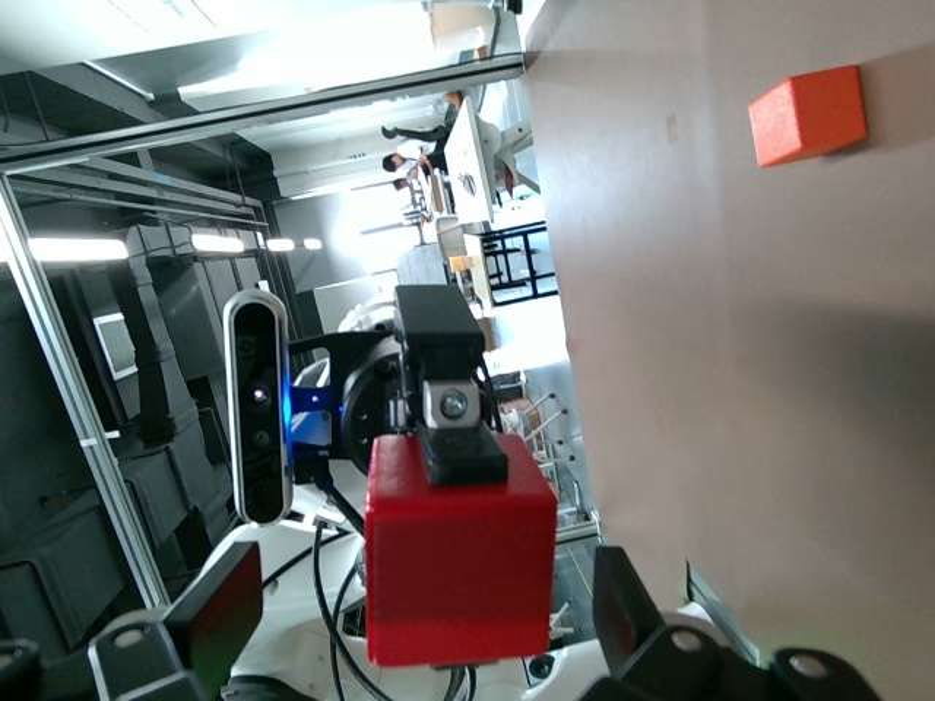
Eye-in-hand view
If this photo were flipped left to right, would the orange-red cube at pixel (807, 117) appear to the right or left of the red block at pixel (455, 562)? left
Going to the red block at pixel (455, 562) after the orange-red cube at pixel (807, 117), would the gripper head right or left? left
